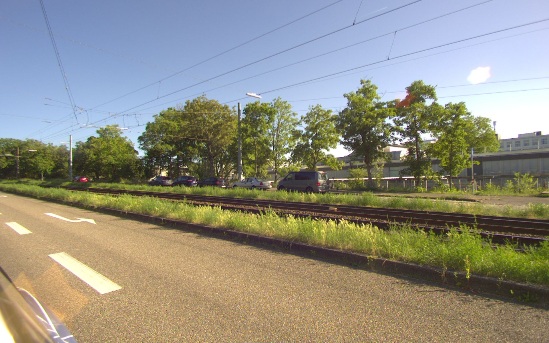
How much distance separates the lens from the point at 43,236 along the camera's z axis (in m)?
7.22

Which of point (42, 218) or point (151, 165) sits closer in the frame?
point (42, 218)

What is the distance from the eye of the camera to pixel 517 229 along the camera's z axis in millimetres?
7424

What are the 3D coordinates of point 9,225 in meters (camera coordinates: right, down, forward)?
(-8.11, 1.68, 8.87)

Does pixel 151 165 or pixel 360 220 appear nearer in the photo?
pixel 360 220

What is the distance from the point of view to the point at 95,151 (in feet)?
210

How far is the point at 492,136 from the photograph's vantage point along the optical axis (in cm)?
7685

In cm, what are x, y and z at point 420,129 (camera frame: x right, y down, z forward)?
(1360, -357, 2583)

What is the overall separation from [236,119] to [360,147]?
927 inches

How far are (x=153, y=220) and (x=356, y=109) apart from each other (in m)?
23.6

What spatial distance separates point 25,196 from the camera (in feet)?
73.4

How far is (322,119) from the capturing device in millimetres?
34162

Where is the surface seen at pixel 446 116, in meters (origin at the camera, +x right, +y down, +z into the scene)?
(15.73, -4.67, 25.46)

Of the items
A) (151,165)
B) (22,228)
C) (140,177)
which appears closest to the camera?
(22,228)

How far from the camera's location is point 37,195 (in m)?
20.8

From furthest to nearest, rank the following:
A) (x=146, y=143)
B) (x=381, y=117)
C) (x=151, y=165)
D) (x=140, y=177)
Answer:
(x=140, y=177), (x=151, y=165), (x=146, y=143), (x=381, y=117)

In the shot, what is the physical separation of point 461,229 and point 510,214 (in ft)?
12.5

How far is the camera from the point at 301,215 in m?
9.97

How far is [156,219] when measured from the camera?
8.81 metres

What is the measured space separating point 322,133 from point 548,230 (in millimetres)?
27582

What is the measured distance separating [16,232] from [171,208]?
4067 mm

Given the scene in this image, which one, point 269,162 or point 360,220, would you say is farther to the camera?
point 269,162

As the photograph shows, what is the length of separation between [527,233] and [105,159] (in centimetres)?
7206
